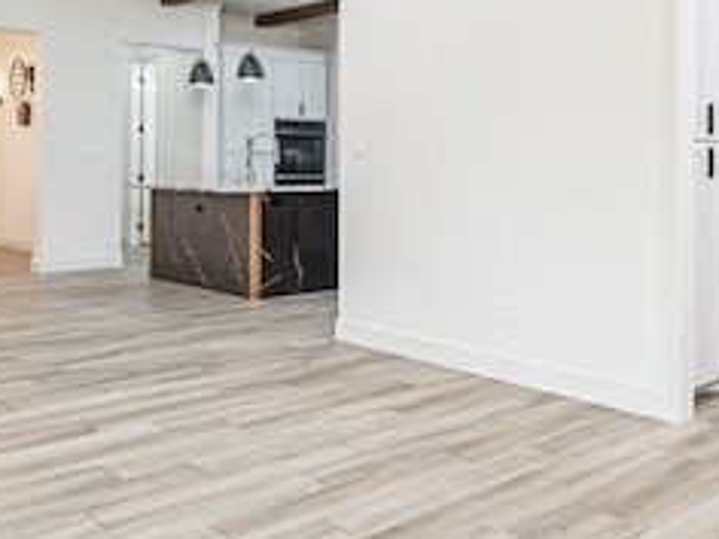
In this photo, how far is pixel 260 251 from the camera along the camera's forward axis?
7.20 m

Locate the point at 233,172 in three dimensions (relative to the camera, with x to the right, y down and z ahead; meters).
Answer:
(-1.47, -1.24, 10.82)

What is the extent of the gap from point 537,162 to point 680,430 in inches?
55.6

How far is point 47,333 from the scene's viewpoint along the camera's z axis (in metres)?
5.96

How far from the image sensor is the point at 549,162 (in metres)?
4.03

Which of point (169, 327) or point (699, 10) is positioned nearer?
point (699, 10)

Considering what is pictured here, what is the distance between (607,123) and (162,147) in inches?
299

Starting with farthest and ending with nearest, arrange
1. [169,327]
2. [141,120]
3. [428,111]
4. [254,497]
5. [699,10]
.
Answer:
[141,120] > [169,327] > [428,111] > [699,10] > [254,497]

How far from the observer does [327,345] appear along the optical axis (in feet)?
17.5

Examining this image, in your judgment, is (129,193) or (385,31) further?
(129,193)

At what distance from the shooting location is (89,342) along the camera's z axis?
18.4 feet

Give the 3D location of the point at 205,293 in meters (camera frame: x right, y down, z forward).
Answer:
(-1.22, 0.16, 7.56)

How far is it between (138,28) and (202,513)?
7439 millimetres

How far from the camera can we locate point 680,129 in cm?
346

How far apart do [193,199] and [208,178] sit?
2.75 meters

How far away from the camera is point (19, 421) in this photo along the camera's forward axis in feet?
13.1

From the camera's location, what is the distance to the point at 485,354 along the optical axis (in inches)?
175

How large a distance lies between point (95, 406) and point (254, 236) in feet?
10.4

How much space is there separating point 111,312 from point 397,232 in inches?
107

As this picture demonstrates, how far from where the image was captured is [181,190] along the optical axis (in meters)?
8.15

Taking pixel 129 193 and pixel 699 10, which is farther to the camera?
pixel 129 193

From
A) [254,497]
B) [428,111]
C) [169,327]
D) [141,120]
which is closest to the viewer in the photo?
[254,497]

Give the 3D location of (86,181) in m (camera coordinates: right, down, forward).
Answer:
(-2.65, -0.94, 9.11)
